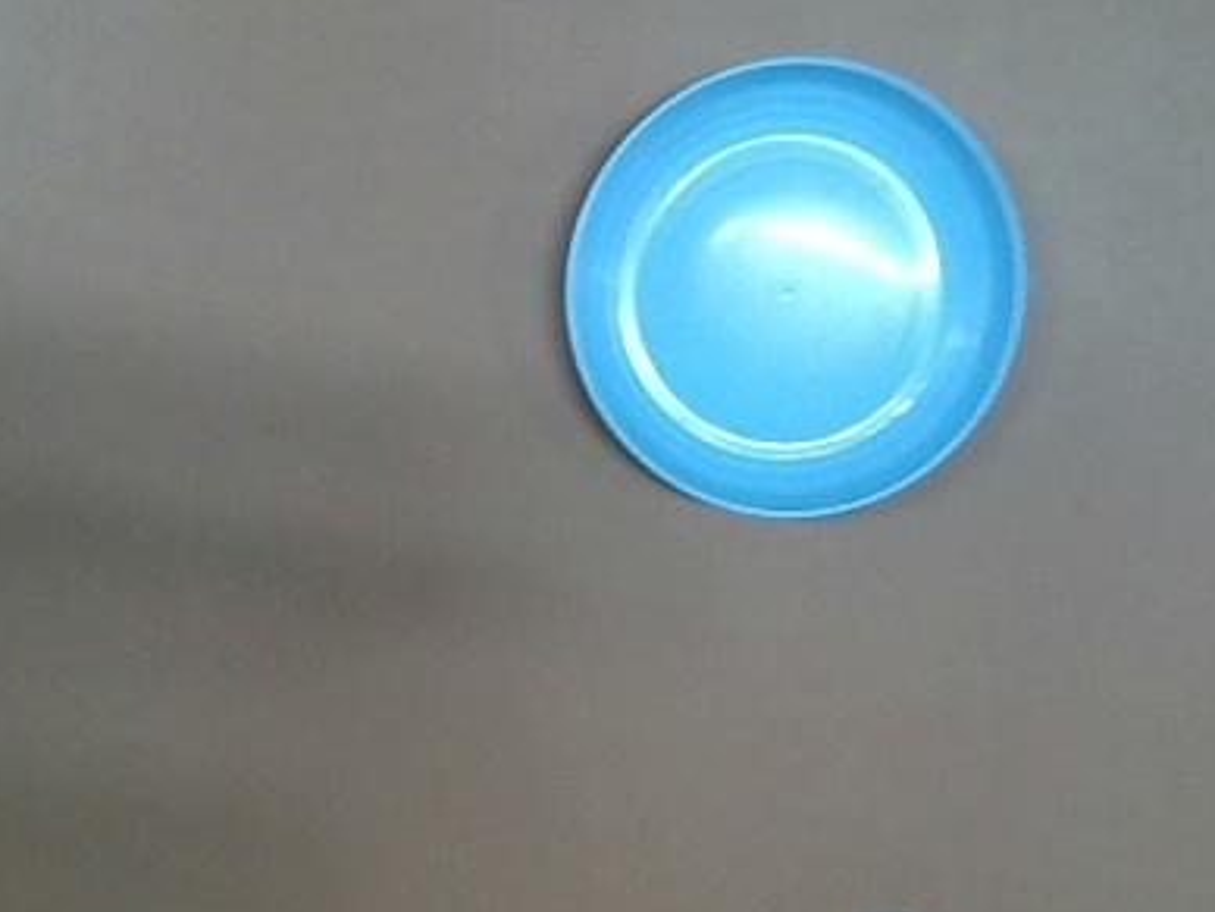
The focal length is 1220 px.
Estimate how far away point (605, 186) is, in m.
0.523
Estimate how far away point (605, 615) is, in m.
0.579
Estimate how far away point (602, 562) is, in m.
0.574
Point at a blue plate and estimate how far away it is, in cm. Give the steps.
Position in the image: (796, 255)
Endpoints: (568, 288), (1022, 288)
Span in pixels = 1022 - 568 = 454 px
Physical span ≈ 19.8 cm
Distance from the camera = focal length · physical span / span in pixels = 1220 · 19.8 / 454 = 53.2 cm
